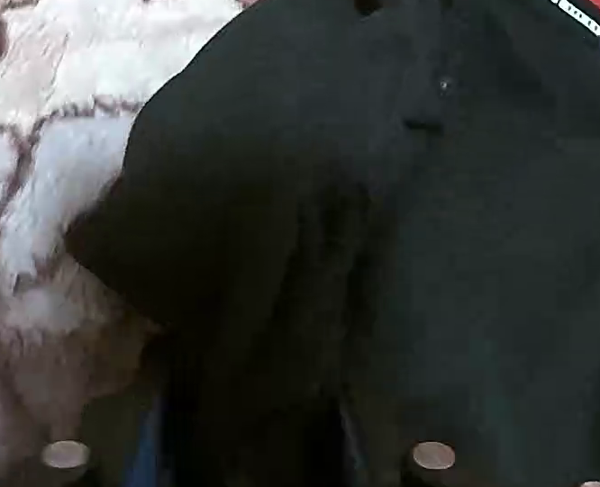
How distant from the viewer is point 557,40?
24.6cm

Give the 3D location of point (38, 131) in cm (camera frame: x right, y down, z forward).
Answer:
(-7.4, -3.2, 14.4)

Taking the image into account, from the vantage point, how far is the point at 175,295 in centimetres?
12.3

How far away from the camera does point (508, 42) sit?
0.223 metres

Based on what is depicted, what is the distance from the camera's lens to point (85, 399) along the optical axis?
0.122 m

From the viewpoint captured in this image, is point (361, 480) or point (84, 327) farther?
point (84, 327)

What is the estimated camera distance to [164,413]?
0.100 metres

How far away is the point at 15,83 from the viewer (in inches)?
5.79

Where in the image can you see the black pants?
[433, 193]

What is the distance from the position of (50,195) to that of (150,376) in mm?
64

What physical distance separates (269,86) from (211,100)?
0.051 ft

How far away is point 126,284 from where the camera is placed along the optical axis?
126mm

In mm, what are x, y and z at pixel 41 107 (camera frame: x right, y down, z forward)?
(-75, -40, 147)

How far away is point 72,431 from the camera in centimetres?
11.8

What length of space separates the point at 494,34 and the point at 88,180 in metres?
0.178

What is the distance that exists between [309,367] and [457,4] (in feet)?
0.573

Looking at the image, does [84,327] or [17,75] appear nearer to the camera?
[84,327]

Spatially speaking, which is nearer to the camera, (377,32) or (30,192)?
(30,192)
